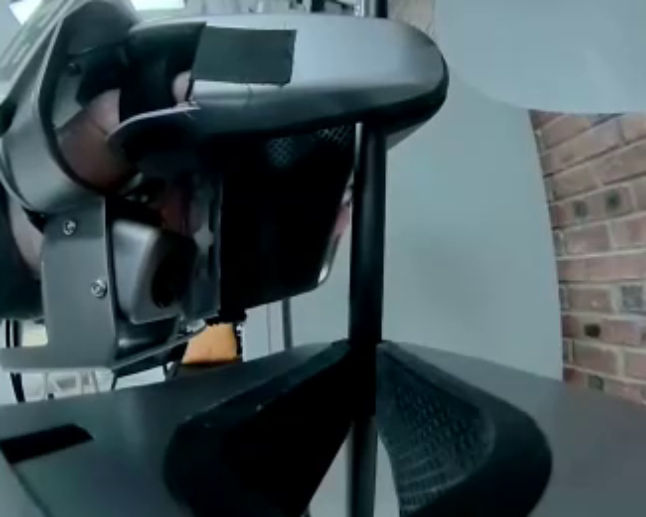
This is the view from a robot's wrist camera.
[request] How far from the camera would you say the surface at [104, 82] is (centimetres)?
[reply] 9.7 cm
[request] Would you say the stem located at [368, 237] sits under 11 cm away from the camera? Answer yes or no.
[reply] Yes
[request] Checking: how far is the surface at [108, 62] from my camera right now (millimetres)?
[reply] 92 mm
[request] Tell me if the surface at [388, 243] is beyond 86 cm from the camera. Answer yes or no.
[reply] No
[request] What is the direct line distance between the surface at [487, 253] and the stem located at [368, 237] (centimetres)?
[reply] 42.5 cm
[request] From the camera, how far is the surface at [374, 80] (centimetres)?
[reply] 8.9 cm
